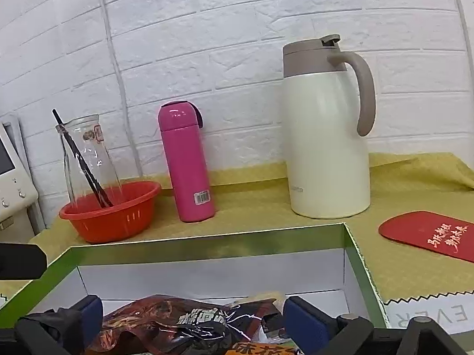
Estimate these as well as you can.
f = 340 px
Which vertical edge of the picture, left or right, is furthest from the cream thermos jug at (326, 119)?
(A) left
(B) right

A

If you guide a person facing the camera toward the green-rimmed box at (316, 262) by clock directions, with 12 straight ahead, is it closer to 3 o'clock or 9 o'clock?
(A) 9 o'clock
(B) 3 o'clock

A

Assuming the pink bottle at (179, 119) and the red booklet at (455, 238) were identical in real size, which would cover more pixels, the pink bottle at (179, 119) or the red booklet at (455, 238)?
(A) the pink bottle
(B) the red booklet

B

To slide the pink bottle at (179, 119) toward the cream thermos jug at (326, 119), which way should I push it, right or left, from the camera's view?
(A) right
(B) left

A

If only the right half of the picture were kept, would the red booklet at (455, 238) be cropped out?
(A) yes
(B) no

B

